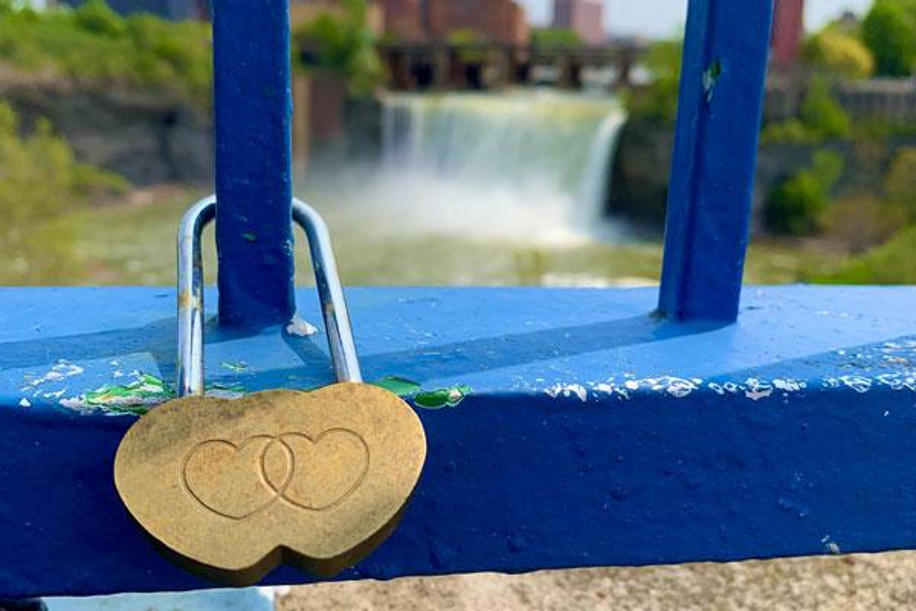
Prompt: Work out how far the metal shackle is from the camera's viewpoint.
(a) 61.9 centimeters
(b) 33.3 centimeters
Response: b

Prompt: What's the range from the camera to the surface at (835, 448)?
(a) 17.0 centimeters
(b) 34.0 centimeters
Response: b

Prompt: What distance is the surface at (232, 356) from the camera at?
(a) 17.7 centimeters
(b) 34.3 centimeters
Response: b

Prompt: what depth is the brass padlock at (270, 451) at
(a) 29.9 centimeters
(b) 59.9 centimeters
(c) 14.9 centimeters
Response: a

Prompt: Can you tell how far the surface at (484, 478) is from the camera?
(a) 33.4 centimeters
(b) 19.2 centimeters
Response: a

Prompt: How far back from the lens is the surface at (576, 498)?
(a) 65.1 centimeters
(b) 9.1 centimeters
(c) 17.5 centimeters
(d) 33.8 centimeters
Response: d

